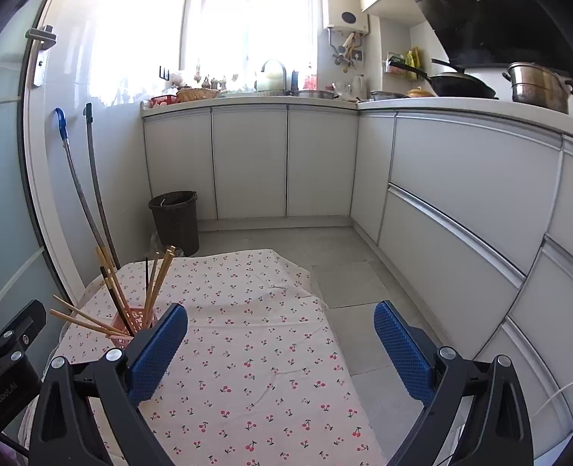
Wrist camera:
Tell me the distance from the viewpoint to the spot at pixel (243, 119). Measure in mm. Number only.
1095

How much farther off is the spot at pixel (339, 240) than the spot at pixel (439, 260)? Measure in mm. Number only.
676

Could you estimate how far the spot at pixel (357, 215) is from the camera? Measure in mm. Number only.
1317

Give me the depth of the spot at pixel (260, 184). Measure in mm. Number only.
1263

